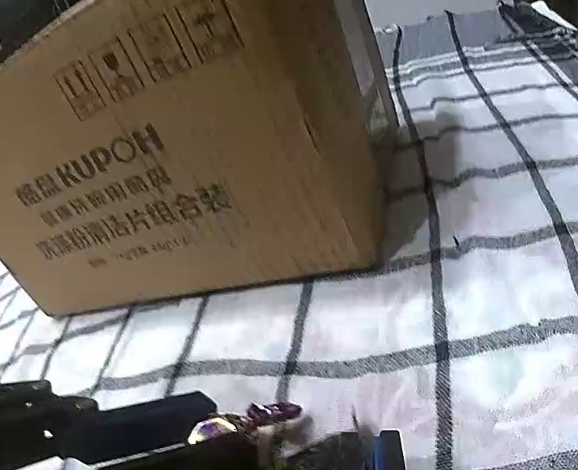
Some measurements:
The straight-line distance between the surface at (419, 383) and the surface at (169, 129) is 5.3 in.
Of the surface at (169, 129) and the surface at (430, 41), the one farther from the camera is the surface at (430, 41).
As the crow flies, the surface at (53, 445) to the surface at (21, 113) is 5.5 in.
The distance from the camera to the surface at (53, 445) is 5.7 in.
Depth comparison of the surface at (74, 218) and the surface at (419, 383): the farther is the surface at (74, 218).
